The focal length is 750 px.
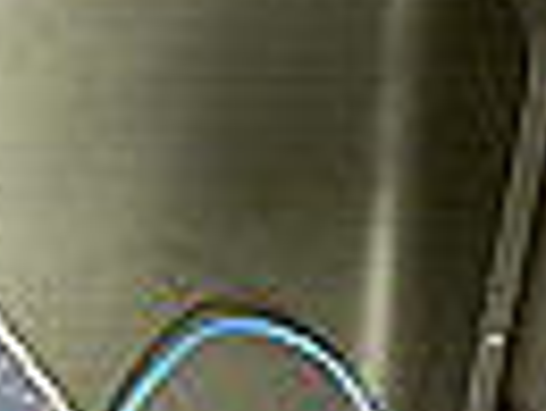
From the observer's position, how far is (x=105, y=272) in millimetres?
261

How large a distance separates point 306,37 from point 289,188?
5.2 centimetres

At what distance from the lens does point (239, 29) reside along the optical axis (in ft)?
0.83

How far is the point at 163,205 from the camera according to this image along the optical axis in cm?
26.0

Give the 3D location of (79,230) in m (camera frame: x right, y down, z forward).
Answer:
(-0.065, 0.009, 0.256)

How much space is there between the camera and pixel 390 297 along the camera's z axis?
27.7 centimetres

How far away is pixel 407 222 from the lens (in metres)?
0.27

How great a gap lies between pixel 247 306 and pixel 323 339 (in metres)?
0.03

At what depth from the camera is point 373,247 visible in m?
0.27

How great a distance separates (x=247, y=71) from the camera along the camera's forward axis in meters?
0.26

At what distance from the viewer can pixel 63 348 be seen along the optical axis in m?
0.26

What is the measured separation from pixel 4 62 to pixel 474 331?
0.590 feet

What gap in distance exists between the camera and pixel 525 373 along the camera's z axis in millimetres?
264

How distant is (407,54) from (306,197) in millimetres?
60

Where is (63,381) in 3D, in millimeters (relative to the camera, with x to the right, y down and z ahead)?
(-74, 62, 266)

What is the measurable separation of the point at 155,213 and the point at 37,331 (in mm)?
57

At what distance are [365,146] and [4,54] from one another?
12.3 centimetres

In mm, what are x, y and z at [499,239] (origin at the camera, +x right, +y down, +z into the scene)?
(75, 11, 247)
